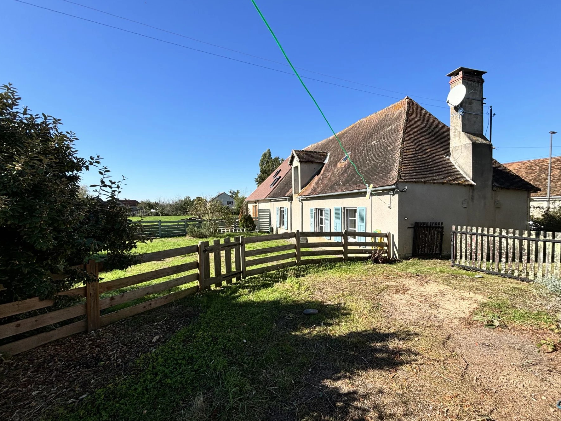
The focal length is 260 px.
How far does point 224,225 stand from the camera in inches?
942

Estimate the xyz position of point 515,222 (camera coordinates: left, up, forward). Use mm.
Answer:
(-10430, -553, 11186)

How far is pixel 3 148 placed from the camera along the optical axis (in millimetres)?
3271

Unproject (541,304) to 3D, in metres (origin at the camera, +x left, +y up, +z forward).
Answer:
(-4.85, -1.75, 4.64)

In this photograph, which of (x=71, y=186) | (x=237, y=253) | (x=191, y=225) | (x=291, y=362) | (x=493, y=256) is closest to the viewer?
(x=291, y=362)

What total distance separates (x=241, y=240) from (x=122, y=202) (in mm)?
3129

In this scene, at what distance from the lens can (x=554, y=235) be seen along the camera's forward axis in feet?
19.3

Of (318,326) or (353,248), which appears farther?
(353,248)

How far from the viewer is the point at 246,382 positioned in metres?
2.86

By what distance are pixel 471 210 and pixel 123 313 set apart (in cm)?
1207

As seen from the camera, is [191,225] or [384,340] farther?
[191,225]

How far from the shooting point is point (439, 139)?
38.9ft

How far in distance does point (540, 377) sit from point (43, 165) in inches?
246

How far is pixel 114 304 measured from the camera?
4261mm

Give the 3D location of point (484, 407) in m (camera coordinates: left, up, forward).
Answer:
(-2.01, -1.94, 2.45)

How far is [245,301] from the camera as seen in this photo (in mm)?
5493

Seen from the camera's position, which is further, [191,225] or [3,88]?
[191,225]

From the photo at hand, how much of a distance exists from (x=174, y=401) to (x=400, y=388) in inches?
94.7

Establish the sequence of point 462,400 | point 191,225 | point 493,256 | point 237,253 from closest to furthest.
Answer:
1. point 462,400
2. point 237,253
3. point 493,256
4. point 191,225

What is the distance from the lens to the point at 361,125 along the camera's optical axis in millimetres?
16694

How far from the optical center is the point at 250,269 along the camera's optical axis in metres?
7.36

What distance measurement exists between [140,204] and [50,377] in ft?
188

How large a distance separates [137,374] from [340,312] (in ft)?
11.1
